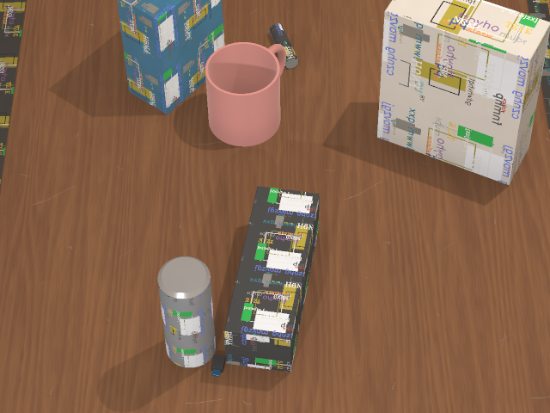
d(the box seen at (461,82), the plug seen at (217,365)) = 1.4 feet.
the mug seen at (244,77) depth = 6.0 feet.
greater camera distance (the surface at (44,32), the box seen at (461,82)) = The surface at (44,32).
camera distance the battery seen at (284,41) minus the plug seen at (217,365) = 0.9 feet.
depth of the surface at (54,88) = 6.1 feet.
